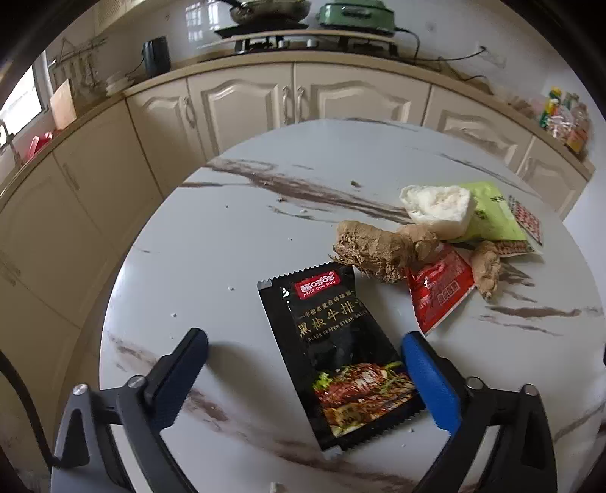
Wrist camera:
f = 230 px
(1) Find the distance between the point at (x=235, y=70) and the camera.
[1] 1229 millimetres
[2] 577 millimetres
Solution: 2
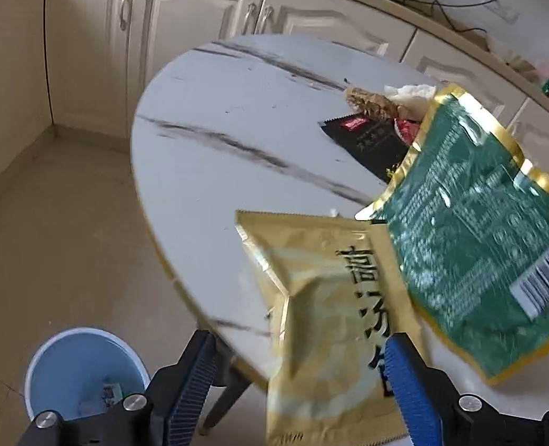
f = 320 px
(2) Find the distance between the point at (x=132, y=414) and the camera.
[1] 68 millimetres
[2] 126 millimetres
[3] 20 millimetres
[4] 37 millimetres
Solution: 1
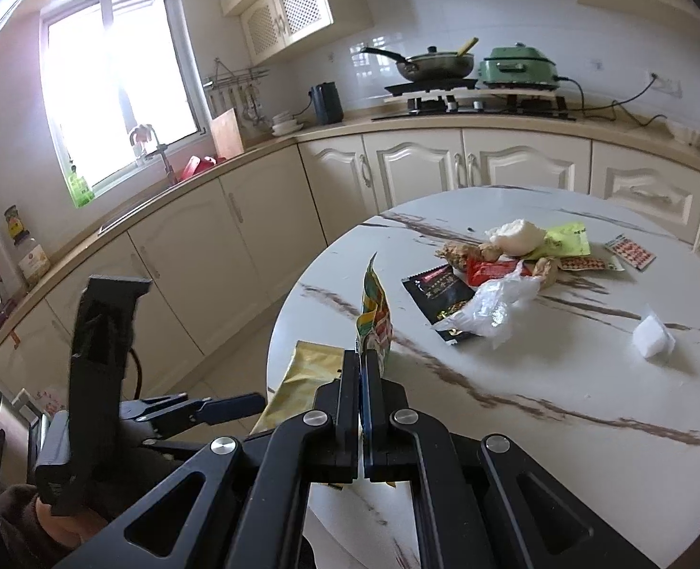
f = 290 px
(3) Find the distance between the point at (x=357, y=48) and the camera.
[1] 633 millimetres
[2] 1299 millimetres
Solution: 2
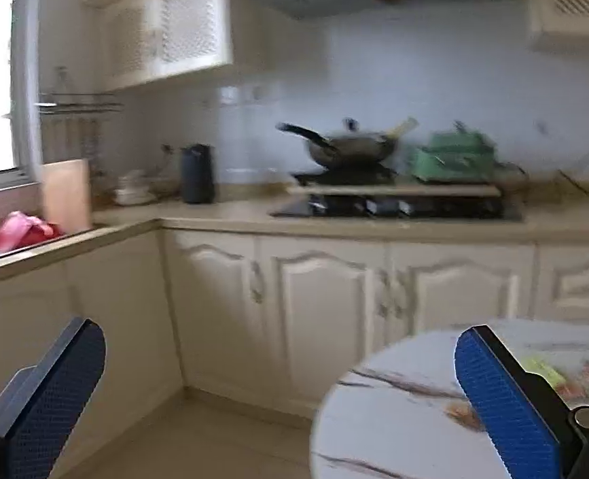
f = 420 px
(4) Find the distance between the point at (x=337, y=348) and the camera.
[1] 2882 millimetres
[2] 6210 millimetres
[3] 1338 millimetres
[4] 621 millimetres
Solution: 3
